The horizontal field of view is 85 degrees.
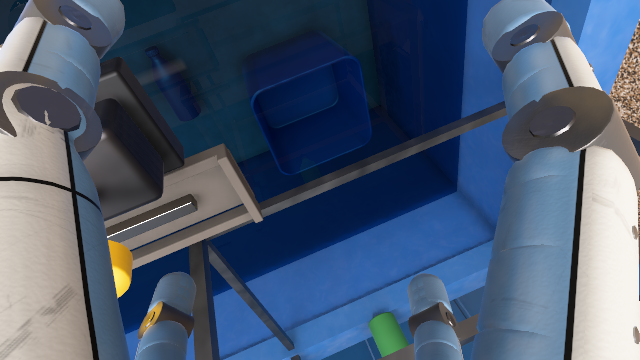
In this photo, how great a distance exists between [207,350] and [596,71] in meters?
0.68

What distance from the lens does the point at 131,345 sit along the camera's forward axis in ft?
3.21

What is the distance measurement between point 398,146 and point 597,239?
50.9 cm

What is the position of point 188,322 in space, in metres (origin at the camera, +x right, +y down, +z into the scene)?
(-0.056, 0.061, 0.150)

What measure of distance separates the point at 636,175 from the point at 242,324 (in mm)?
1000

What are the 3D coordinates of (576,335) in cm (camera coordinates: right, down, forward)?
(3.0, 1.8, 4.1)

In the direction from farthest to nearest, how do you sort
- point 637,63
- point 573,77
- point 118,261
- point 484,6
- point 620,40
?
point 637,63
point 484,6
point 620,40
point 118,261
point 573,77

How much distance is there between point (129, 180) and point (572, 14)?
0.59 meters

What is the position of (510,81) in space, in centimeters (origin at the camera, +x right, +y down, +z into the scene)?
(4.3, -2.2, 7.9)

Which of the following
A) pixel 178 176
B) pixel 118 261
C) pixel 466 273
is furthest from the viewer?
pixel 466 273

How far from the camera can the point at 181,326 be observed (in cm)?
14.3

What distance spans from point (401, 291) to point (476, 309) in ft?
2.32

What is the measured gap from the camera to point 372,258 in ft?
3.23

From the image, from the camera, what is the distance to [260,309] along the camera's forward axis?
0.69 m

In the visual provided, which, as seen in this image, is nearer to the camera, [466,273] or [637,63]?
[466,273]

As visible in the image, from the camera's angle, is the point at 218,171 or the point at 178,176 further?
the point at 218,171

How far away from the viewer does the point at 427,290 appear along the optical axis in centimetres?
16.3

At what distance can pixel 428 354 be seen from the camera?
13.2cm

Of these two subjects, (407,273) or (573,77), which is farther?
(407,273)

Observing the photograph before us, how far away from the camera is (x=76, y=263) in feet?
0.15

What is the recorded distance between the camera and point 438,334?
0.455 ft

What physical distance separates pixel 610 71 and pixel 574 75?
0.65m

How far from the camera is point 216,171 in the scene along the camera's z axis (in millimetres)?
438
